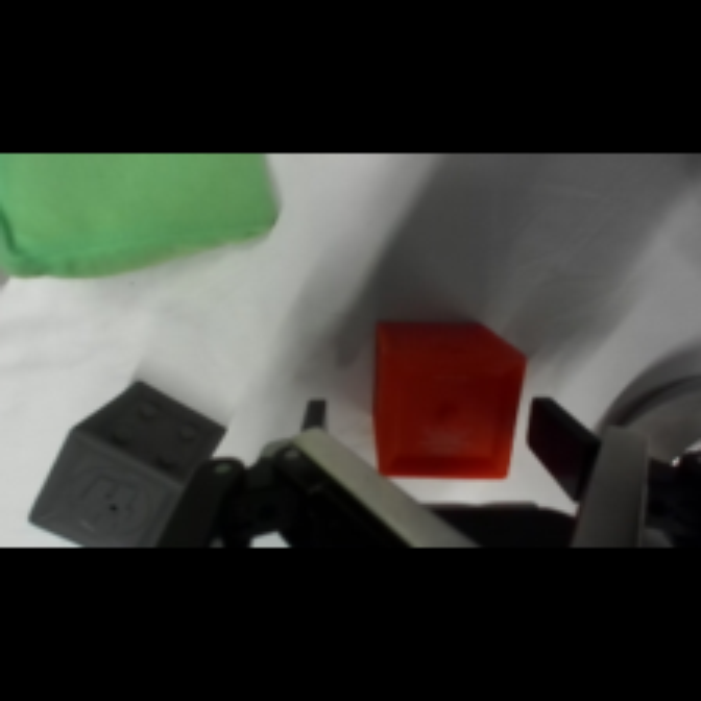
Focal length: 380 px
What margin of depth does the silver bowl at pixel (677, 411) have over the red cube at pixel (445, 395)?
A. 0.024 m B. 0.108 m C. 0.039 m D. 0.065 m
C. 0.039 m
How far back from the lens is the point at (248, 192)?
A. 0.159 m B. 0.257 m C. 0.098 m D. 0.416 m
A. 0.159 m
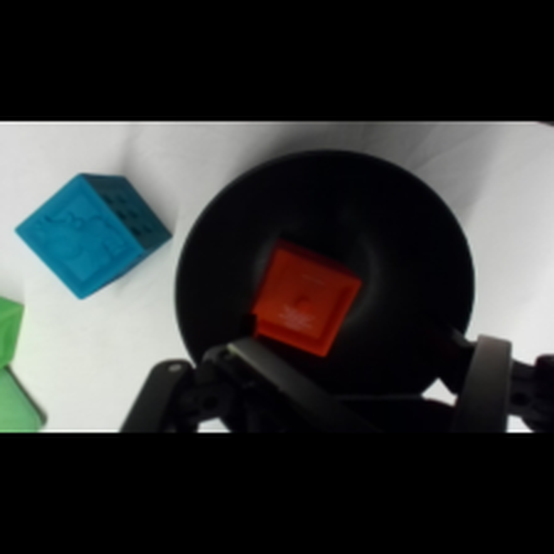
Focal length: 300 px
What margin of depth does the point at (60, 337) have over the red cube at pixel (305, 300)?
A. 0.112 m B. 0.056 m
B. 0.056 m
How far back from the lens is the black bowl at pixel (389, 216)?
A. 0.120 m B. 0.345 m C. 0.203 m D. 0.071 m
C. 0.203 m
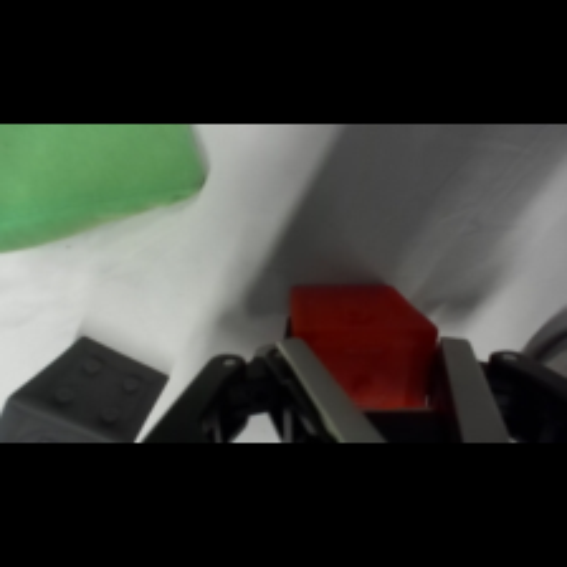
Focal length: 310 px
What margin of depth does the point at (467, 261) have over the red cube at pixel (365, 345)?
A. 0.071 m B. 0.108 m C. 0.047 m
C. 0.047 m
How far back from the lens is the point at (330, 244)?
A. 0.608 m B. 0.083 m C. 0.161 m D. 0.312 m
C. 0.161 m
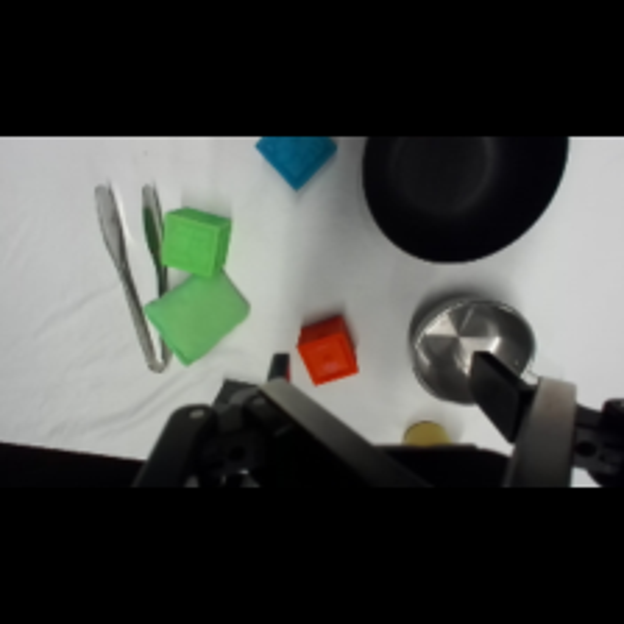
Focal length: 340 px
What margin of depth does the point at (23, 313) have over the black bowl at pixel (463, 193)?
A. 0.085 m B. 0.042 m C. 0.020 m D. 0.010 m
A. 0.085 m
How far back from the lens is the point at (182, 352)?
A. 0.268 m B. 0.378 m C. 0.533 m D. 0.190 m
B. 0.378 m
